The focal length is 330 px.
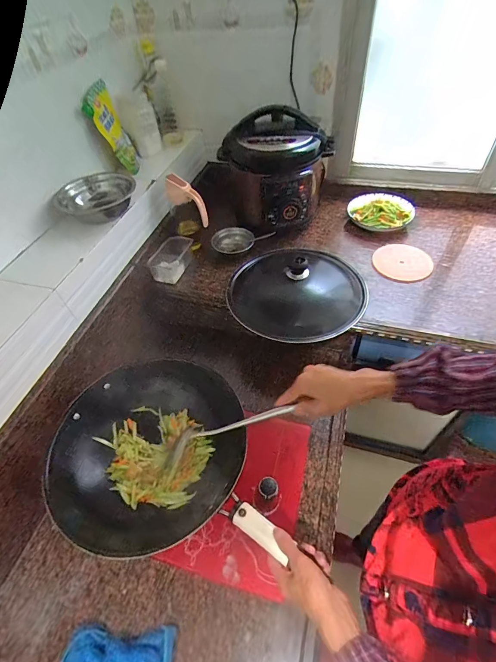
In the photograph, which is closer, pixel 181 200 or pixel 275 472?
pixel 275 472

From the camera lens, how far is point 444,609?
0.312 meters

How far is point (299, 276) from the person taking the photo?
0.799 metres

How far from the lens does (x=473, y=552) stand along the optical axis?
27.9 centimetres

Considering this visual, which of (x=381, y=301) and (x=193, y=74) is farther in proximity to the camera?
(x=193, y=74)

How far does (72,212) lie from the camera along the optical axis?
0.750m

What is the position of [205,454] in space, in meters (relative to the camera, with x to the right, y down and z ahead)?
(-0.083, 0.241, 0.643)

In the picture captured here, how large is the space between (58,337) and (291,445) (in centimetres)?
53.1

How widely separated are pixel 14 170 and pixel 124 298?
45.4cm

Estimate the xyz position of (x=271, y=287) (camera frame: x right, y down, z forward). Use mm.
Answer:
(58, -107, 821)

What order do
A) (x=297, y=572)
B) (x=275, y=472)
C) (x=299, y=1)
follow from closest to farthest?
1. (x=297, y=572)
2. (x=275, y=472)
3. (x=299, y=1)

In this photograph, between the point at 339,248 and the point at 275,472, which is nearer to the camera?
the point at 275,472

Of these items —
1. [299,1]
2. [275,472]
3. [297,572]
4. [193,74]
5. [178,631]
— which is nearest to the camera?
[297,572]

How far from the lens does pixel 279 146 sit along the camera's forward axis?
2.750ft

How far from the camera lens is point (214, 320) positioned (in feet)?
2.852

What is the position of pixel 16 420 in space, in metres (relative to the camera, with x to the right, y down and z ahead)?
(-0.412, 0.159, 0.589)

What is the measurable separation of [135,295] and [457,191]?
96.2 centimetres

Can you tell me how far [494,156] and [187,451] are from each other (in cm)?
104.1

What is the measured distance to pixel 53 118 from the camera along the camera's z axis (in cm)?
80.2

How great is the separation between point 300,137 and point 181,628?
1.043 m

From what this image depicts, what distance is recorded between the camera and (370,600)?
1.311ft

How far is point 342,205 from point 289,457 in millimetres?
764

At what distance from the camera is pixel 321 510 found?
643 millimetres
